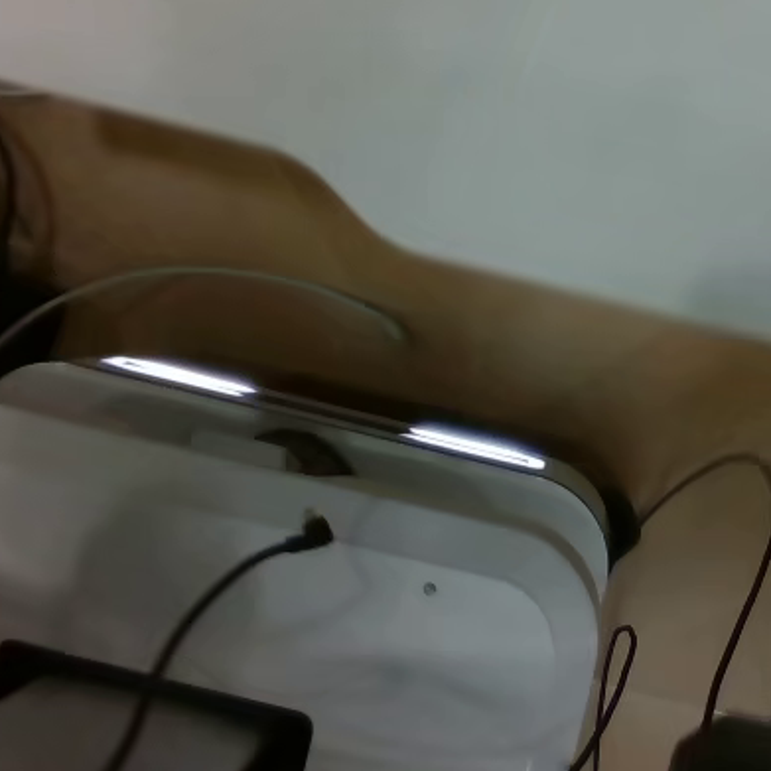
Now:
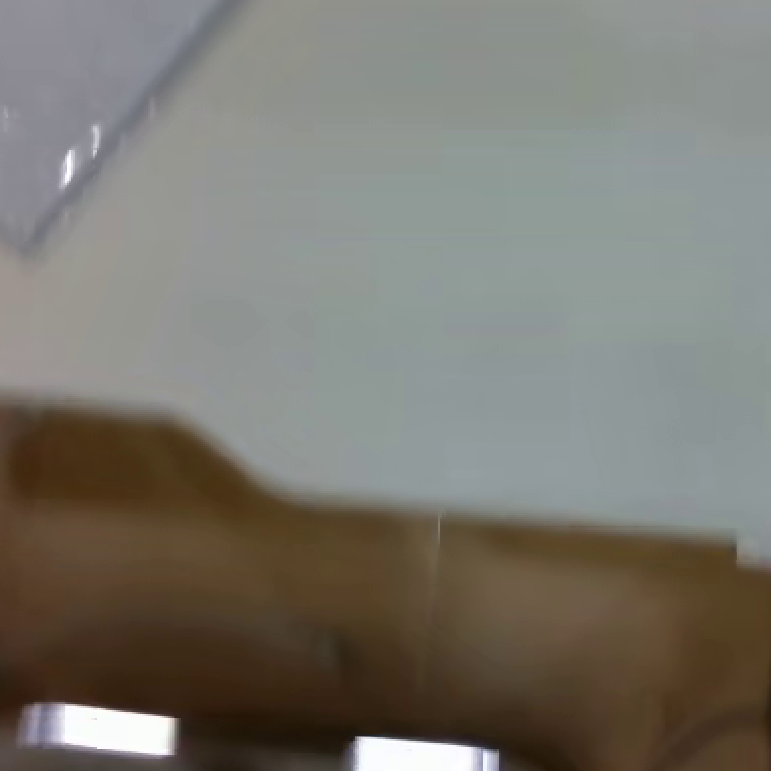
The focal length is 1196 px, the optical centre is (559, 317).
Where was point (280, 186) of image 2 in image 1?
out of view
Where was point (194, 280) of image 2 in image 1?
[326, 30]
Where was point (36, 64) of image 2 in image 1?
out of view
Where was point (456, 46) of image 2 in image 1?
out of view
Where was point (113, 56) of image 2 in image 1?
out of view
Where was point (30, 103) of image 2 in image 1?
out of view
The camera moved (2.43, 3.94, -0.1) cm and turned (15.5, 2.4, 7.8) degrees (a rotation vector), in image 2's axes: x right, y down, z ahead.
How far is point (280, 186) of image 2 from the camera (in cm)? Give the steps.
In image 1: out of view, so can't triangulate
Depth by eye ≈ 41.5 cm
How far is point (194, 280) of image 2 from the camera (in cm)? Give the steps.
In image 1: (326, 30)
Lens distortion: small
Corrected for the turn = (326, 30) rotated by (-15.5, -2.4, -7.8) degrees = (265, 394)
Shift in y = 394 − 280 = 114 px
Pixels from centre = 394 − 317 = 77 px
Depth = (focal length × move down − pixels from centre × move ahead) ÷ shift = (1196 × 3.94 − 77 × (-0.1)) ÷ 114 = (4712.24 − (-7.7)) ÷ 114 = 4719.94 ÷ 114 = 41.4 cm
